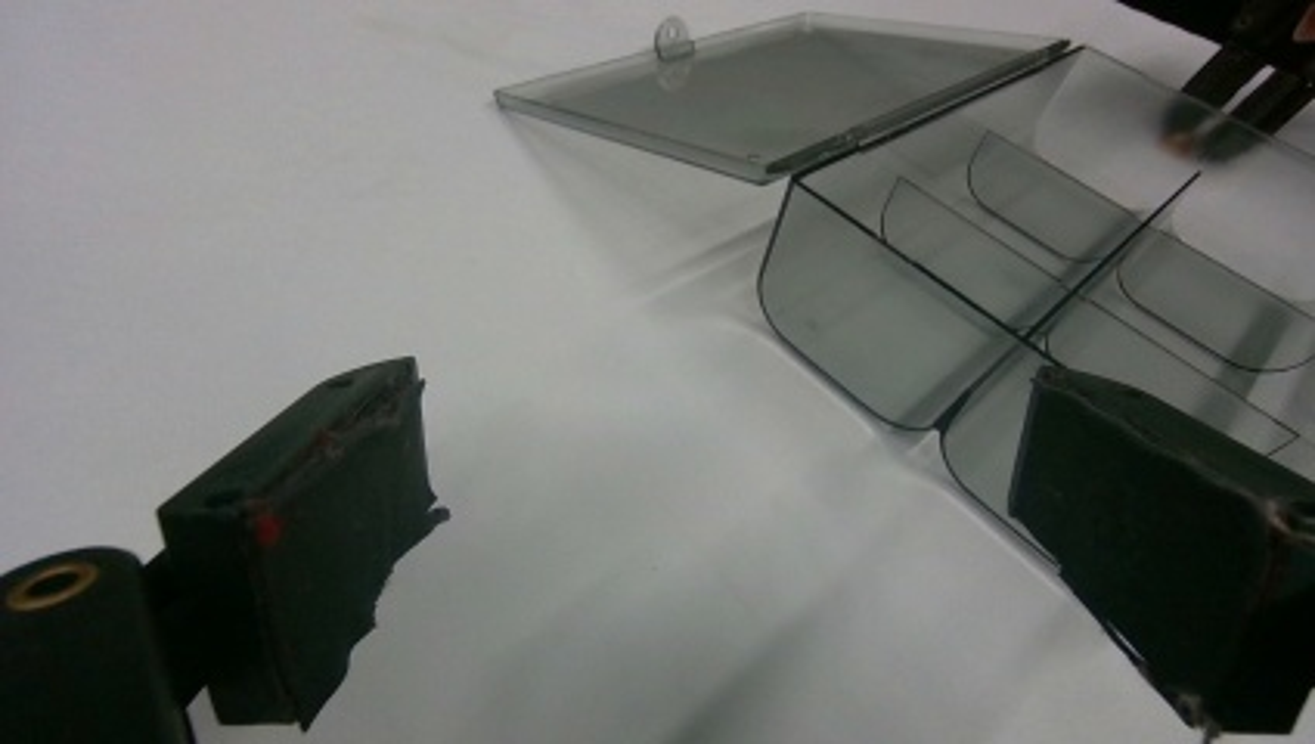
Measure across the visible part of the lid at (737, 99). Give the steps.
Physical size ≈ 15.5 cm
Opposite edges: (513, 109), (981, 89)
Apparent size = √((981 - 513)² + (109 - 89)²) = 468 px
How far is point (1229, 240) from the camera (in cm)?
24.7
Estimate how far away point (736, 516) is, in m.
0.149
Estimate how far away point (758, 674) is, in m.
0.128
